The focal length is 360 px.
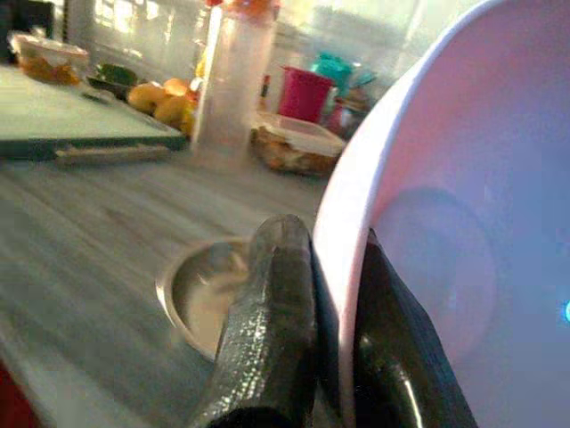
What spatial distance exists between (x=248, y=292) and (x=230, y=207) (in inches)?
14.43

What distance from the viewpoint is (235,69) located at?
47.7 cm

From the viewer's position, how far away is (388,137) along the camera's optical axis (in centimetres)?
6.1

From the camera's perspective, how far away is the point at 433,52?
0.063 metres

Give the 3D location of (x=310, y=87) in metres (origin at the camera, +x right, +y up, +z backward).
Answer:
(0.055, 0.241, -0.727)

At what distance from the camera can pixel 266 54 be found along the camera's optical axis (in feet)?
1.577

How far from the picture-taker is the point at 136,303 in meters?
0.240

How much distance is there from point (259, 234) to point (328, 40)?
2.750 feet

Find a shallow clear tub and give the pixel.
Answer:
(299, 142)

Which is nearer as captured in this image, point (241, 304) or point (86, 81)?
point (241, 304)

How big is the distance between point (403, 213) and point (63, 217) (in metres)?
0.298

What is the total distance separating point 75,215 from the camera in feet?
1.045

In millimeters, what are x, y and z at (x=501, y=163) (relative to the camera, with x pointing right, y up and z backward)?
(81, 16, -132)

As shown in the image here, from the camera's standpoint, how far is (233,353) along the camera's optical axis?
0.055 meters

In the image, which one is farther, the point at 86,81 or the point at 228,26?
the point at 86,81

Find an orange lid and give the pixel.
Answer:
(249, 7)

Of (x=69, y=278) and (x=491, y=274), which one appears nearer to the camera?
(x=491, y=274)

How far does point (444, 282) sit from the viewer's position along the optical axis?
134mm

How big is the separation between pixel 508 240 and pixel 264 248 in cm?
11.7
